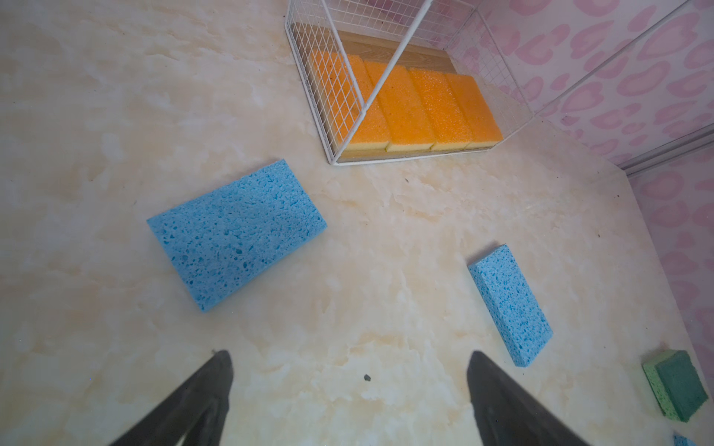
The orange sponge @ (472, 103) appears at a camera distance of 38.9 centimeters.
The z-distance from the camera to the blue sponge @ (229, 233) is 20.1 centimeters.
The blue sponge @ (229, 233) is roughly 7.4 centimeters across.
